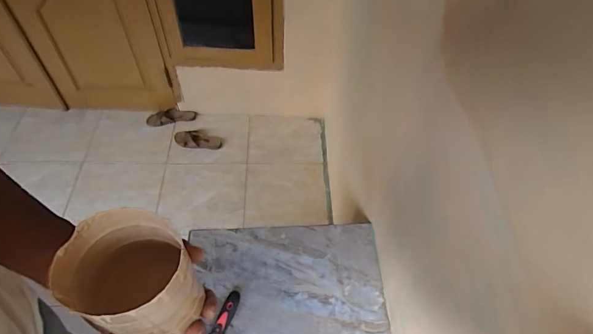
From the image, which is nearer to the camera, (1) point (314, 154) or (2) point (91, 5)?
(2) point (91, 5)

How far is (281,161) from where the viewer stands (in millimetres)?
1820

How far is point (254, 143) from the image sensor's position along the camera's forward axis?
6.034 feet

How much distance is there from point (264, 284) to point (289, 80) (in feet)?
3.715

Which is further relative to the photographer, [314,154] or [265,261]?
[314,154]

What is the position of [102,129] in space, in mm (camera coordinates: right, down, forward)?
(-902, -175, 1849)

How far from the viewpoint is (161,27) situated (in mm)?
1604

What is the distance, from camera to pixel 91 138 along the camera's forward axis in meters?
1.826

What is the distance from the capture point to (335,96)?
187.9 cm

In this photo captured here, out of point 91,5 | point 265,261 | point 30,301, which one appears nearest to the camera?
point 30,301

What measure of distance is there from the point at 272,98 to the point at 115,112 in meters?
0.756

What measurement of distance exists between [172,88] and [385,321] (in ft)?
4.642

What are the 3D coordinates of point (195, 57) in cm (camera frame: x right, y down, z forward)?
(-43.6, -47.5, 171.5)

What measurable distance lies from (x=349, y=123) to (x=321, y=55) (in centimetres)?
34.8

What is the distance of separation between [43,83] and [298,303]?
1.600m

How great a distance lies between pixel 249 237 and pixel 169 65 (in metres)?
1.063

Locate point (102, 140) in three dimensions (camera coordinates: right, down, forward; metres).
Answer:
(-0.890, -0.119, 1.822)

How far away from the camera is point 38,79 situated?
1.775 meters

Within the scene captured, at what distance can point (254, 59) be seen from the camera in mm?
1773

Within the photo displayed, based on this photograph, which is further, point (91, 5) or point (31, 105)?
point (31, 105)

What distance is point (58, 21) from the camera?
5.134 ft

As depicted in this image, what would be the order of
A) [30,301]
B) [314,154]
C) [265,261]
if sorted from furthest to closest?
[314,154]
[265,261]
[30,301]

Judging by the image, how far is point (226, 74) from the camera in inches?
70.06
